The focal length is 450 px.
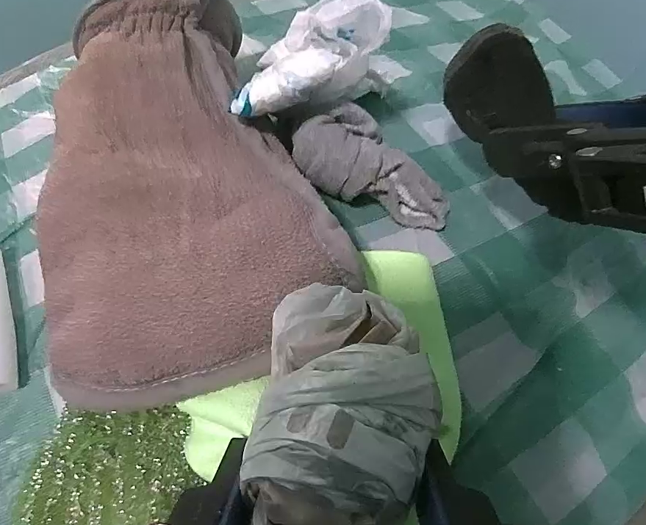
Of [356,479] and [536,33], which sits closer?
[356,479]

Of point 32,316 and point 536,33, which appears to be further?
point 536,33

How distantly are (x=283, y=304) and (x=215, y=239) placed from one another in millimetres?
38

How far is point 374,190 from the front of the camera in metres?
0.184

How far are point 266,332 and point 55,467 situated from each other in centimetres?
8.3

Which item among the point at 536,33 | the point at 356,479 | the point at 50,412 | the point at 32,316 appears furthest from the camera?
the point at 536,33

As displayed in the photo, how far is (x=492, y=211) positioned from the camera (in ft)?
0.674

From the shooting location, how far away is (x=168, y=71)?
6.68 inches

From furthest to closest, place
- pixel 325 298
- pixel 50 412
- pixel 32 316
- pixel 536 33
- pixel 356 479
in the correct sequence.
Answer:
1. pixel 536 33
2. pixel 32 316
3. pixel 50 412
4. pixel 325 298
5. pixel 356 479

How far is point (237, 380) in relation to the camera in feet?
0.420

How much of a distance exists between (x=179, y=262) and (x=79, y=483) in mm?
77

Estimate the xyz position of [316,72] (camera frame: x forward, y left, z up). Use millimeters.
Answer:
(155, 3, 70)

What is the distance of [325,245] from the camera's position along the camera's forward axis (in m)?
0.145

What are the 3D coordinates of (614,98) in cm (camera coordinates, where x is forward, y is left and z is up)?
(28.6, -22.5, 13.9)

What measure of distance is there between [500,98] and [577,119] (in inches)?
1.33

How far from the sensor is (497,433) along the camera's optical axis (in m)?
0.146

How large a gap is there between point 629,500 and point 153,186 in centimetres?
21.6

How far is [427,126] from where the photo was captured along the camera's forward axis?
0.236 meters

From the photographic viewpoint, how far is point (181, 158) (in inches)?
5.94

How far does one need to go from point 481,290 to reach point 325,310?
9.7cm

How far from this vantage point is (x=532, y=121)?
0.166 meters

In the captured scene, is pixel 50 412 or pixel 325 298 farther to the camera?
pixel 50 412

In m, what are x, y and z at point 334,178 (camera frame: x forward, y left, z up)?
(0.178, -0.005, 0.034)
